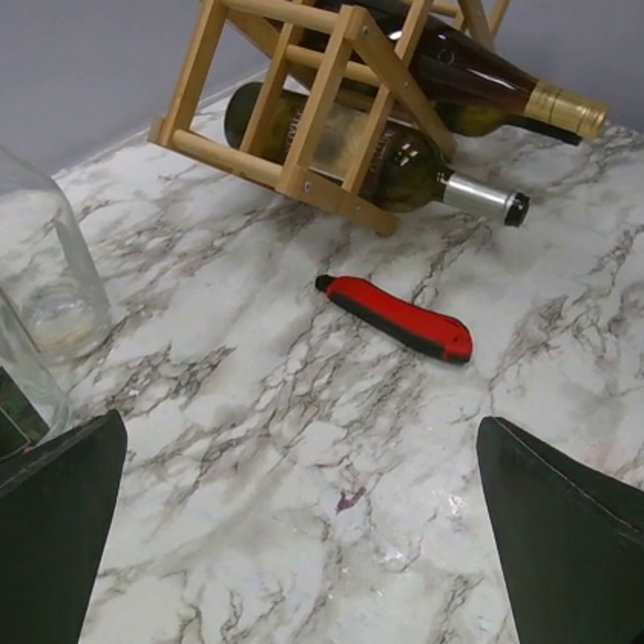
The side offset from the fingertips to the wine bottle at (408,178) works out to 7.7 centimetres right.
In the left-right direction, the wine rack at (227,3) is displaced from the claw by 6.3 centimetres left.
The axial distance from the jaws to the wine rack is 37.7 centimetres.
Along the tool axis, the wine bottle at (408,178) sits beyond the tool tip by 36.8 centimetres.
